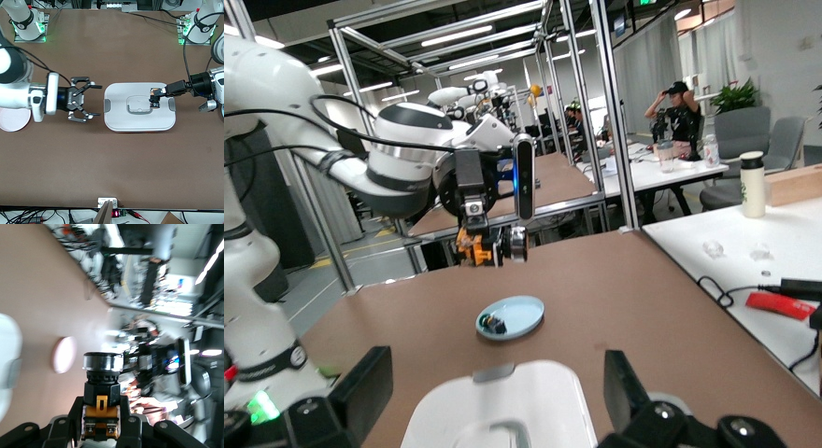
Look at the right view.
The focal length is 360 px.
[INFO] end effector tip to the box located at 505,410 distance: 0.353 m
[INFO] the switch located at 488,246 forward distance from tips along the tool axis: 0.308 m
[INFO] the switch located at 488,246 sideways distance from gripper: 0.033 m left
